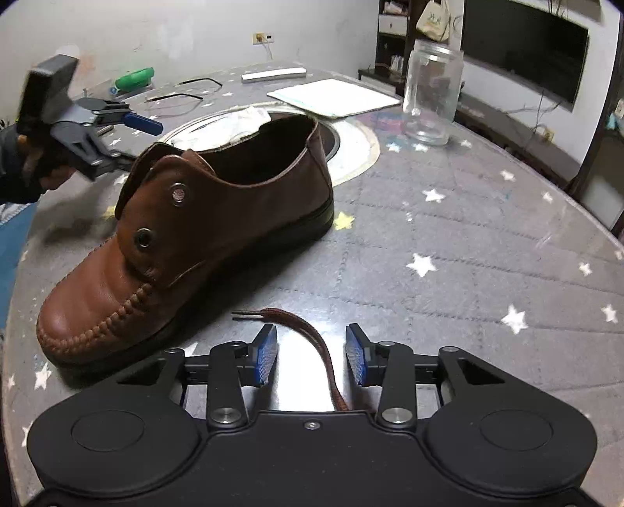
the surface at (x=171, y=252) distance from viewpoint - 14.2 cm.
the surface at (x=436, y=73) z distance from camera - 29.9 cm.
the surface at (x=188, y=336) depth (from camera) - 18.0 cm.
